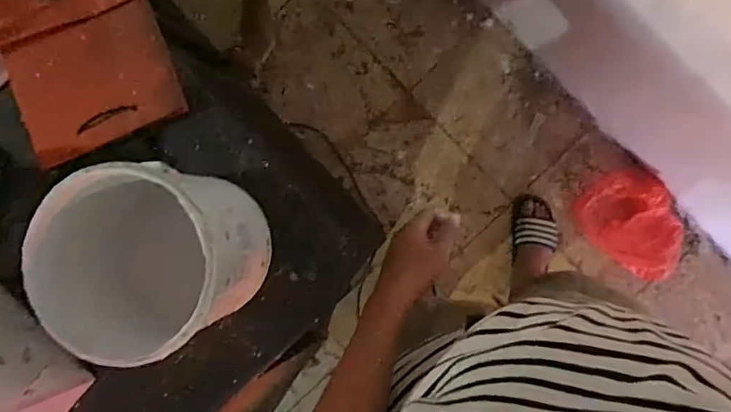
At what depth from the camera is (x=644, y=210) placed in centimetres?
137.4

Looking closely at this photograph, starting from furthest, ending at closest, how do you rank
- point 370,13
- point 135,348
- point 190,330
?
1. point 370,13
2. point 135,348
3. point 190,330

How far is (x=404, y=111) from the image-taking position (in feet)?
4.743

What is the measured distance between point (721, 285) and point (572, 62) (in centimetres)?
71.6

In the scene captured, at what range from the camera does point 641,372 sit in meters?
0.347

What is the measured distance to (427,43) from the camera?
4.635ft

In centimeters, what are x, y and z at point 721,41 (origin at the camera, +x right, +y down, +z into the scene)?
(55.4, -25.7, 81.9)

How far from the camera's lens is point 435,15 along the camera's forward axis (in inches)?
54.78

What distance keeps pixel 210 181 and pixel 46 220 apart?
6.16 inches

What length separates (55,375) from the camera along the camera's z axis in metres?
0.660

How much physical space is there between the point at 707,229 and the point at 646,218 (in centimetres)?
21.8

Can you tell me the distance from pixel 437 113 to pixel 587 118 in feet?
1.322

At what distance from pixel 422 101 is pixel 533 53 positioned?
1.040 ft

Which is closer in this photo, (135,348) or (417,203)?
(135,348)

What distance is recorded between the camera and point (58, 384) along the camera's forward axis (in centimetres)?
66.7

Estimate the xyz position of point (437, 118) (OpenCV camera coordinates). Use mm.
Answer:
(199, -241, 1448)

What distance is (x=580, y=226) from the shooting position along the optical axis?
1420 millimetres

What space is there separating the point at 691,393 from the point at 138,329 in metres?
0.555

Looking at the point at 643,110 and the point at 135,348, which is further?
the point at 643,110

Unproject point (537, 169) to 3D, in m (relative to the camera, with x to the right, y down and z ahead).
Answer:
(0.467, -0.099, 1.434)

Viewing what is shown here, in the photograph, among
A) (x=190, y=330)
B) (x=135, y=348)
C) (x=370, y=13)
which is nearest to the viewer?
(x=190, y=330)

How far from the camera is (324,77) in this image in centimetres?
139.6
